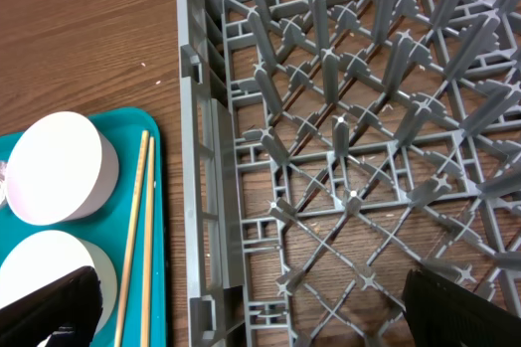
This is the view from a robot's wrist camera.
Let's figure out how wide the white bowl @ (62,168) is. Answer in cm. 11.8 cm
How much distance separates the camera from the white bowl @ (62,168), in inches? 14.0 in
